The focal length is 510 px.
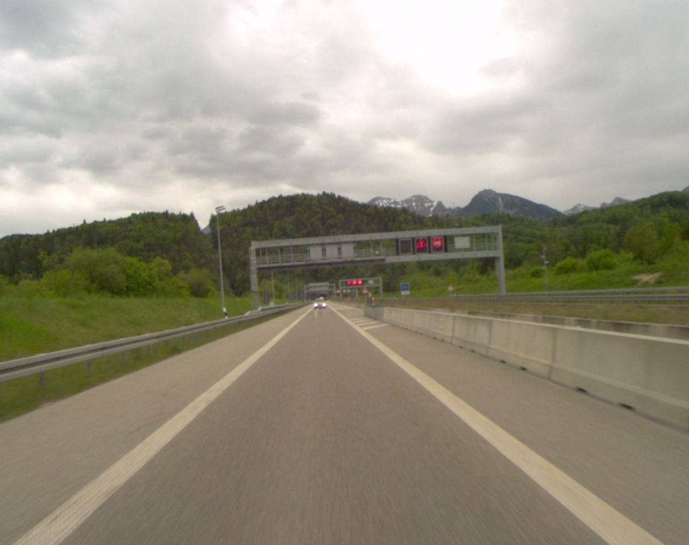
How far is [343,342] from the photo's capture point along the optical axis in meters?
18.4

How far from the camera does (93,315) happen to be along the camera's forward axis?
24594 mm

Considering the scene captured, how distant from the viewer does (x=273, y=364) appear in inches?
516

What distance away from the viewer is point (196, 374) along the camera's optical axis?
11674 millimetres

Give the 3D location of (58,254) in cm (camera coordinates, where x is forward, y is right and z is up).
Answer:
(4003, -2324, 143)

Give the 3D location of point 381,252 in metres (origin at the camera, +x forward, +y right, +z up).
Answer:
(63.82, 4.41, 2.44)

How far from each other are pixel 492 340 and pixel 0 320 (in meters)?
16.0

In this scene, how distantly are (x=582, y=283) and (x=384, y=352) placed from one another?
4236cm

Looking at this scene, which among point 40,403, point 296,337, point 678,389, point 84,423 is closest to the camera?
point 678,389

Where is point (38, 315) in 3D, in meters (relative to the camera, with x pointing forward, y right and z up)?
(21.00, -13.14, -1.83)

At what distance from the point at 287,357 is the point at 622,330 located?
8344 mm

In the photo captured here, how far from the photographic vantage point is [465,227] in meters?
62.8

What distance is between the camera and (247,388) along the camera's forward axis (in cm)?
949

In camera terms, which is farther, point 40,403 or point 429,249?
point 429,249

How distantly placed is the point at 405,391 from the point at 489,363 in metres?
3.85

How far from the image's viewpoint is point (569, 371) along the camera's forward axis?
8.07 meters

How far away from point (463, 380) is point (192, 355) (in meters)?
9.36

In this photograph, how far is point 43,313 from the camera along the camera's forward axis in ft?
71.0

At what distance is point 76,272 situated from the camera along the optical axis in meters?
39.5

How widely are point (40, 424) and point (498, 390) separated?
23.5 feet

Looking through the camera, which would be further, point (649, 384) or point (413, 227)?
point (413, 227)

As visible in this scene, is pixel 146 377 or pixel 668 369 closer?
pixel 668 369

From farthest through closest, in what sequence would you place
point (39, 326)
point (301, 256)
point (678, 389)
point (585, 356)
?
1. point (301, 256)
2. point (39, 326)
3. point (585, 356)
4. point (678, 389)
